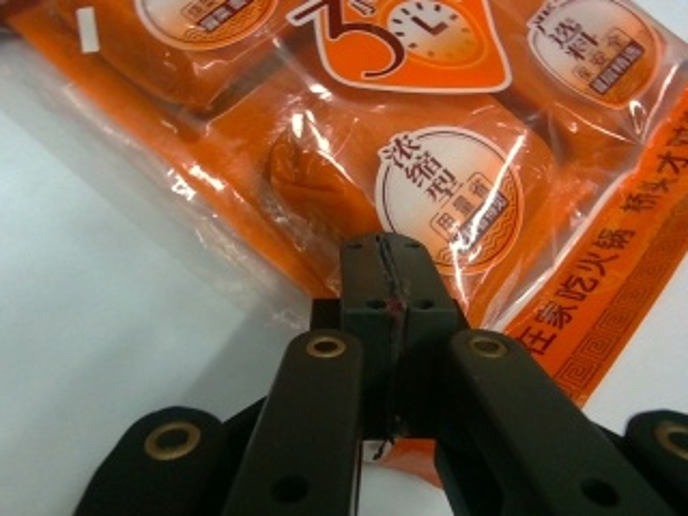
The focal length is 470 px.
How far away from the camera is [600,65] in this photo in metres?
0.15

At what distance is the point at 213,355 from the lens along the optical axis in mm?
106

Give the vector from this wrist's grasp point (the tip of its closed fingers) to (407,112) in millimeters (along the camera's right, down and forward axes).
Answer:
(8, -44, 4)

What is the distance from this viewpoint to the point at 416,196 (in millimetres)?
106

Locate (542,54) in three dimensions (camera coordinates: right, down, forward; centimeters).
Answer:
(5.9, -6.0, 13.9)

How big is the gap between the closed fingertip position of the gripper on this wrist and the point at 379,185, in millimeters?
25

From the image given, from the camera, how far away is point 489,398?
60 millimetres

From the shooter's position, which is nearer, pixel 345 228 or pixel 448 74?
pixel 345 228

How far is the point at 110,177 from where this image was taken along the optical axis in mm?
110

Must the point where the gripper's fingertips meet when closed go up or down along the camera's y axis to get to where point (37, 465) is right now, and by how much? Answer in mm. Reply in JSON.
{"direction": "down", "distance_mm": 36}

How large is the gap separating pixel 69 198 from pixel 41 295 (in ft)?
0.09

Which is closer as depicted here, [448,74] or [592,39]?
[448,74]

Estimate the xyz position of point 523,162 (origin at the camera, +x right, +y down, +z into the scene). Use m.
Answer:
(0.045, -0.024, 0.119)

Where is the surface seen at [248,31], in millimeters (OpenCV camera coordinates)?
(-24, -57, 116)

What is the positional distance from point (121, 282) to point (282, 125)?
0.05m

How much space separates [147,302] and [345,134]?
6.2 cm

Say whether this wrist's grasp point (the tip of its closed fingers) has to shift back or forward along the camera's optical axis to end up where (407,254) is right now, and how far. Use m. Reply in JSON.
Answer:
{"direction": "back", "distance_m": 0.020}

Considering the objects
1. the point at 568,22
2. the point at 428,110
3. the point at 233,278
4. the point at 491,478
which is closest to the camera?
the point at 491,478

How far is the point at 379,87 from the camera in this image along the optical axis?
0.12 metres

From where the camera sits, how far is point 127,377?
10.5 centimetres

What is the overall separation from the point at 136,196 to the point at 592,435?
9.8cm

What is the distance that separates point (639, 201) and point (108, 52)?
0.15 metres

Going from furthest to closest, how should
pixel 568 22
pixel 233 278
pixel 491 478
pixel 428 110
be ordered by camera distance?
pixel 568 22, pixel 428 110, pixel 233 278, pixel 491 478

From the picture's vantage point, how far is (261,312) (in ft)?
0.32

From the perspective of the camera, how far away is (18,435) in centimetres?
9.7

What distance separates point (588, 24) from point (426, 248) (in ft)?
0.38

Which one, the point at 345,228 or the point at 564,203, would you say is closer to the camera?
the point at 345,228
